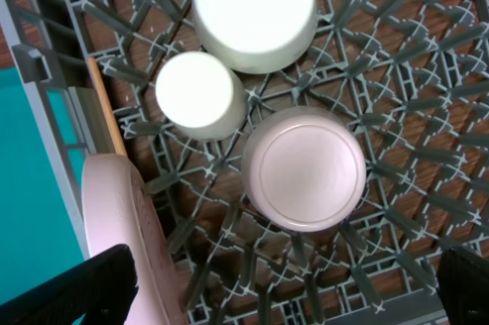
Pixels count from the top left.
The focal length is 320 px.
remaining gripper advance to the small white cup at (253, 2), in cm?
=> 20.8 cm
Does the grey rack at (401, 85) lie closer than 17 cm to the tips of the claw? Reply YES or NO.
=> NO
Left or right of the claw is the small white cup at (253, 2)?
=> left
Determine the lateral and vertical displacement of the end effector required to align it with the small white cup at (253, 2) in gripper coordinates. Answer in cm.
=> 2.8 cm left, then 6.9 cm up
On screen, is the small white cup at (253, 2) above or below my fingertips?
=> above
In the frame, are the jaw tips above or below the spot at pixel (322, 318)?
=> above
